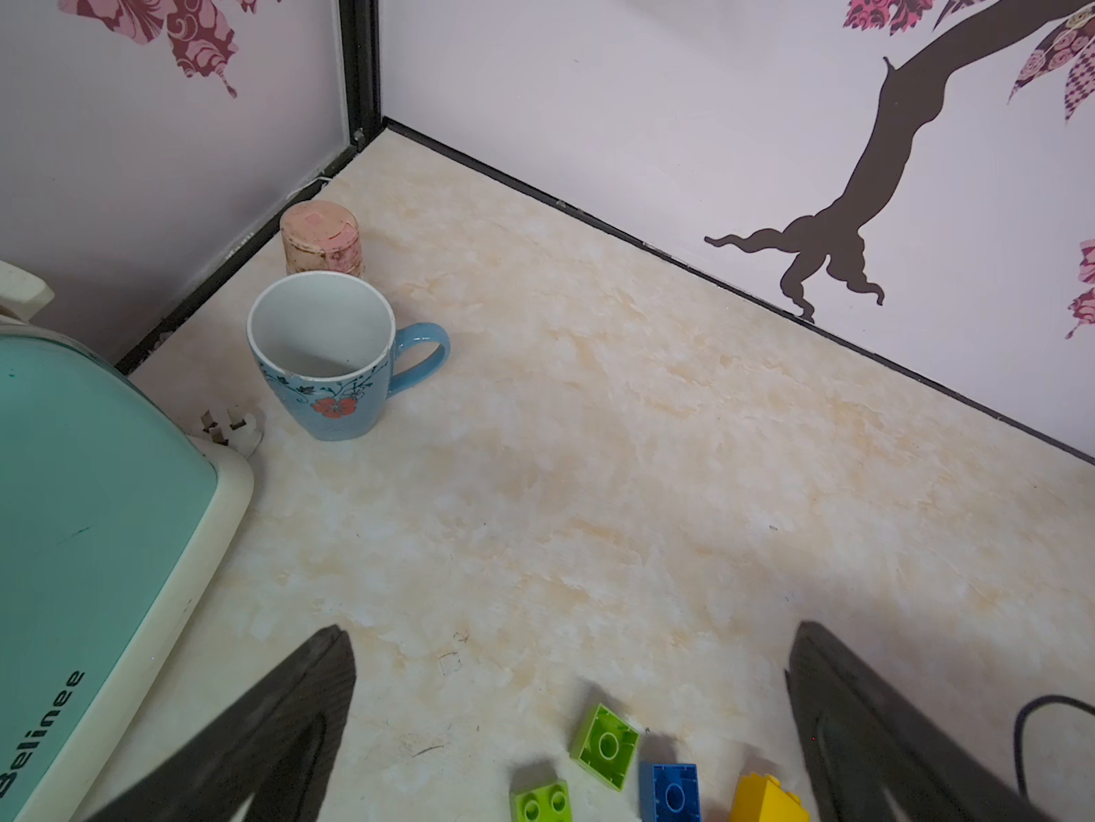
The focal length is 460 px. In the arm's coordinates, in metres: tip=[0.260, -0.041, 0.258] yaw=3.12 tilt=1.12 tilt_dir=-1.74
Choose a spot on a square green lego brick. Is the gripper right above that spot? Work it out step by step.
Square green lego brick: at (607, 740)
Going straight down, the gripper lands at: (451, 717)
Gap right in the picture ≈ 0.098 m
Gap up in the picture ≈ -0.011 m
Picture right, in the arm's axes = (cos(yaw), sin(yaw)) = (cos(3.12), sin(3.12)) = (-1.000, 0.022)
Picture up, in the arm's axes = (-sin(yaw), cos(yaw)) = (-0.022, -1.000)
Move = gap right × picture right + gap up × picture up = 0.098 × (-1.000, 0.022) + (-0.011) × (-0.022, -1.000) = (-0.098, 0.013) m
Goal = tip + move = (0.260, -0.041) + (-0.098, 0.013) = (0.162, -0.028) m
Distance to move = √((-0.098)² + 0.013²) = 0.099 m
Lined up (within 0.02 m)? 0.099 ≥ 0.02, so no
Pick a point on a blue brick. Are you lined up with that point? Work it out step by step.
Blue brick: at (671, 789)
Going straight down, the gripper lands at: (451, 717)
Gap right in the picture ≈ 0.139 m
Gap up in the picture ≈ -0.034 m
Picture right, in the arm's axes = (cos(yaw), sin(yaw)) = (cos(3.12), sin(3.12)) = (-1.000, 0.022)
Picture up, in the arm's axes = (-sin(yaw), cos(yaw)) = (-0.022, -1.000)
Move = gap right × picture right + gap up × picture up = 0.139 × (-1.000, 0.022) + (-0.034) × (-0.022, -1.000) = (-0.138, 0.037) m
Goal = tip + move = (0.260, -0.041) + (-0.138, 0.037) = (0.122, -0.004) m
Distance to move = √((-0.138)² + 0.037²) = 0.143 m
Lined up (within 0.02 m)? 0.143 ≥ 0.02, so no
